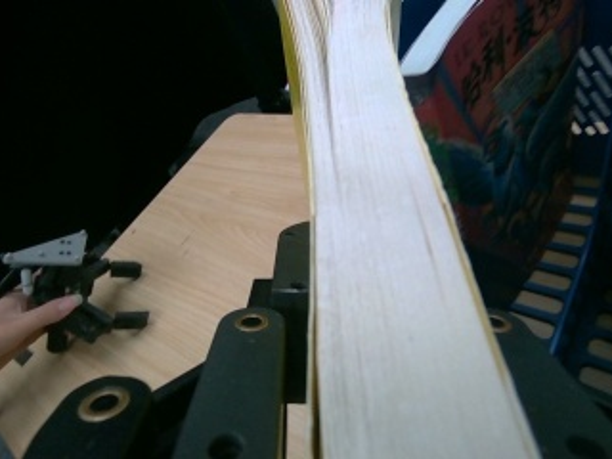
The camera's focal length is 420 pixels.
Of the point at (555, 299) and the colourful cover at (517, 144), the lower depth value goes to the colourful cover at (517, 144).
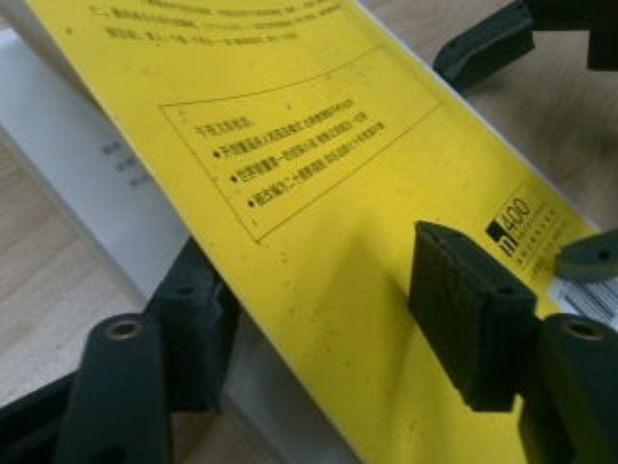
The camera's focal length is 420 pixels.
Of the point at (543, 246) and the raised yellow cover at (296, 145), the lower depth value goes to the raised yellow cover at (296, 145).
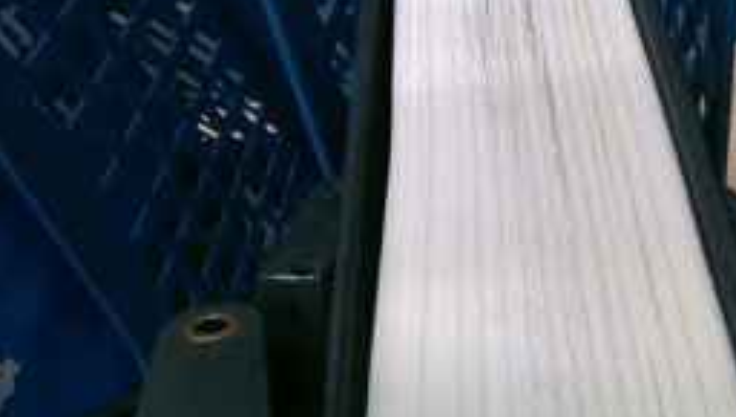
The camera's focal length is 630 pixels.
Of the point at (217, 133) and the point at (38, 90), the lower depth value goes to the point at (38, 90).
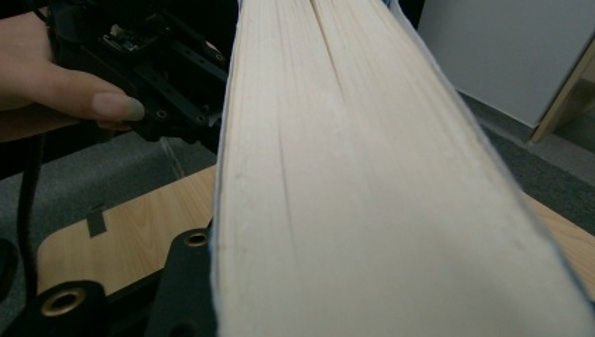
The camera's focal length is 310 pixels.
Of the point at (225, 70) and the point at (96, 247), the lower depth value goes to the point at (225, 70).
